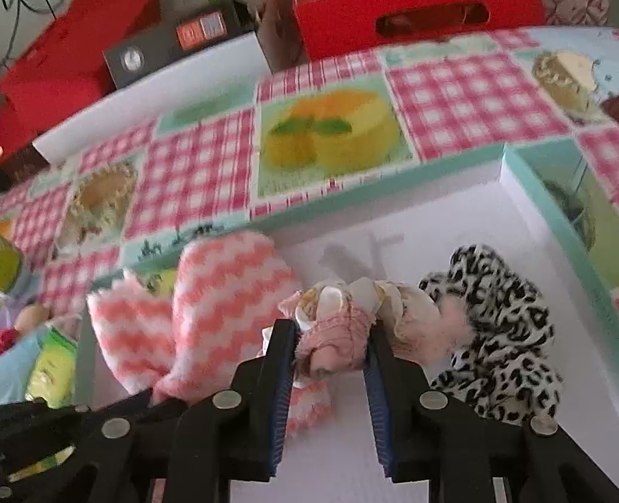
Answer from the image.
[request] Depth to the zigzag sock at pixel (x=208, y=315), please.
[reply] 16.9 cm
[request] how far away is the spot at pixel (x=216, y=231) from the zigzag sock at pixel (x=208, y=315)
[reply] 10.4 cm
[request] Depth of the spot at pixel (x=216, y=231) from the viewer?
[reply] 26.1 cm
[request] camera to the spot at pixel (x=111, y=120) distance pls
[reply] 43.3 cm
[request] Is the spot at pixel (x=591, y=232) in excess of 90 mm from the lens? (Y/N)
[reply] Y
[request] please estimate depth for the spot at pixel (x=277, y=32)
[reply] 42.9 cm
